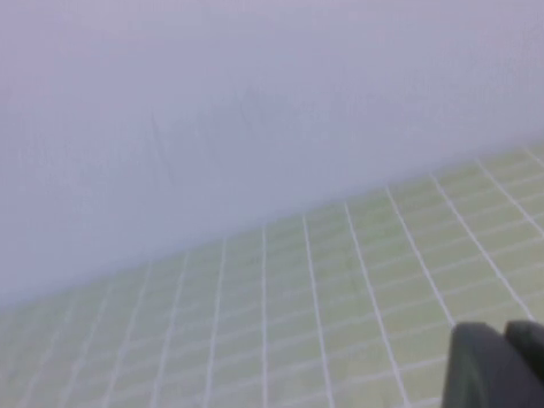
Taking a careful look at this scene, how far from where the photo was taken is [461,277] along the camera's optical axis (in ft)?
1.82

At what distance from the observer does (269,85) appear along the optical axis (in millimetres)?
699

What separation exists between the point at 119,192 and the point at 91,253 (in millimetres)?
85

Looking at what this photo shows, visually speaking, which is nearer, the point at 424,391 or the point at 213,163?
the point at 424,391

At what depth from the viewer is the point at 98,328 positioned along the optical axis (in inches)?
26.91

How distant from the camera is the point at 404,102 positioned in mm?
711

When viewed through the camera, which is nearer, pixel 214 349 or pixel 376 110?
pixel 214 349

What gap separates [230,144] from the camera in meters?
0.72

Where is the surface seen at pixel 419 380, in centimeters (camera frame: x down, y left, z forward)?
(11.7, -9.7, 46.0)

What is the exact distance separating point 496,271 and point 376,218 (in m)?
0.17

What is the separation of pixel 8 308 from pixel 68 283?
85 millimetres

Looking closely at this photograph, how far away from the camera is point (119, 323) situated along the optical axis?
67.7 centimetres

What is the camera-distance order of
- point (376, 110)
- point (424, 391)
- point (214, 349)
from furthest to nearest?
point (376, 110) → point (214, 349) → point (424, 391)

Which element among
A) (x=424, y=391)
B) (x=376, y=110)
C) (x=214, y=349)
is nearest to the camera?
(x=424, y=391)

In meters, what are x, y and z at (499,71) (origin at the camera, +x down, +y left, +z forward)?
(-0.127, -0.219, 0.701)

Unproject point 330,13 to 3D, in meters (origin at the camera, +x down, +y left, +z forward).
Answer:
(-0.177, -0.054, 0.669)

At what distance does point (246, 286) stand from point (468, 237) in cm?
20.4

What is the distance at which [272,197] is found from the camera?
75.3 centimetres

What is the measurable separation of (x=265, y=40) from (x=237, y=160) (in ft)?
0.41

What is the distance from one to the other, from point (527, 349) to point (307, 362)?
423 millimetres

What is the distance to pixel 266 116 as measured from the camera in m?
0.71

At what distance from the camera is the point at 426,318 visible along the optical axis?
1.705ft
